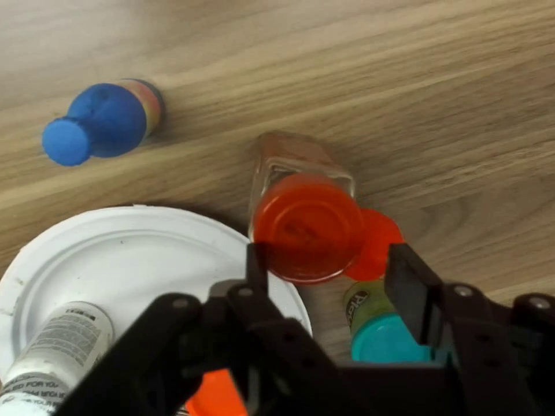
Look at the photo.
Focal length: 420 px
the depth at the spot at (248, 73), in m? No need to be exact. It's roughly 0.25 m from the lens.
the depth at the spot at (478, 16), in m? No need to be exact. It's roughly 0.24 m from the lens.
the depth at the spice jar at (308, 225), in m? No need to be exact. It's roughly 0.16 m from the lens.
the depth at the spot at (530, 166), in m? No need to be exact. It's roughly 0.28 m from the lens.
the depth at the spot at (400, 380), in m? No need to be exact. It's roughly 0.09 m from the lens.
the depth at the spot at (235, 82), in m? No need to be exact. It's roughly 0.25 m from the lens.
